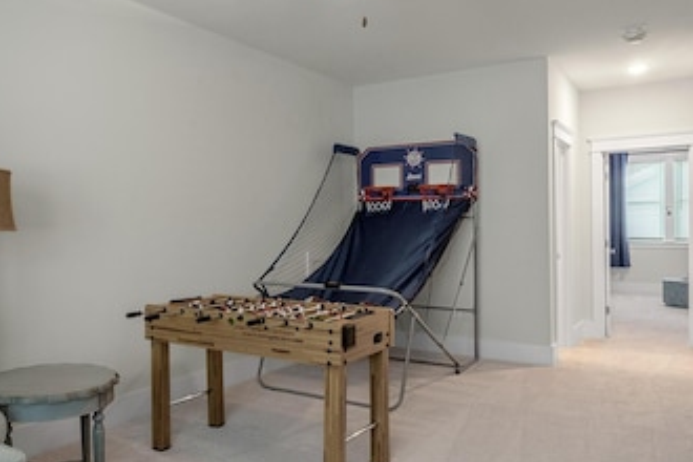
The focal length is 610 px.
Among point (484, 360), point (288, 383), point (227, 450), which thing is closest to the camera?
point (227, 450)

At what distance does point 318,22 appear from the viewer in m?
4.11

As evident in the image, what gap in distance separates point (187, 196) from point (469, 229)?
273 centimetres

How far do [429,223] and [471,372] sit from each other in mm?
1216

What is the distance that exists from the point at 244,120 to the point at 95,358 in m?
2.11

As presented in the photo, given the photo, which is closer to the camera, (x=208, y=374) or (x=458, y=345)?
(x=208, y=374)

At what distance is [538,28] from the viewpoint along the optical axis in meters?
4.56

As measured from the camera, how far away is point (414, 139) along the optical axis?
5.84 metres

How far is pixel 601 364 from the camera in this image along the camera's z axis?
18.0ft

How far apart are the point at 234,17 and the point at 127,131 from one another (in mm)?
1078

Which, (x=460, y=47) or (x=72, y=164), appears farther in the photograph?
(x=460, y=47)

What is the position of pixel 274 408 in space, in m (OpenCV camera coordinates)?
(-0.48, 1.14, 3.88)

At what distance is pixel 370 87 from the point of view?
6.03 m

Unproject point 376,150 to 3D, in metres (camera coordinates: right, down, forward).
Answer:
(0.23, -0.72, 5.56)

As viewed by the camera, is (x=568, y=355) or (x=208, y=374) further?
(x=568, y=355)

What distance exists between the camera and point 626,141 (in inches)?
256

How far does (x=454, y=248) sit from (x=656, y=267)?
603 centimetres

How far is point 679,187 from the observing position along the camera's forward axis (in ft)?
33.9

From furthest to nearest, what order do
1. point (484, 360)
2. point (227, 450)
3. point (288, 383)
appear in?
point (484, 360)
point (288, 383)
point (227, 450)

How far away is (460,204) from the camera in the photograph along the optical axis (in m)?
5.12

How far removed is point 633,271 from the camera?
10.6 meters

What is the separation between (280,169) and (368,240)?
92 centimetres

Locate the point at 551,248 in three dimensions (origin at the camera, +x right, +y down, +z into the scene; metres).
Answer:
(1.63, 0.15, 5.42)
